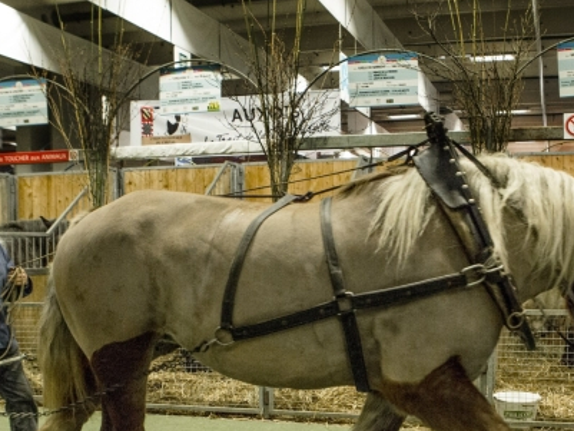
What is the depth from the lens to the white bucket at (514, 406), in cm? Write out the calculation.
Edge pixels: (492, 397), (541, 398)
True span across the line of sight: about 31.5 cm
Span in the image = sqrt((541 - 492)^2 + (398 - 397)^2) = 49 px
Focal length: about 720 px
Depth = focal length * true span / span in the image = 720 * 31.5 / 49 = 462.9 cm
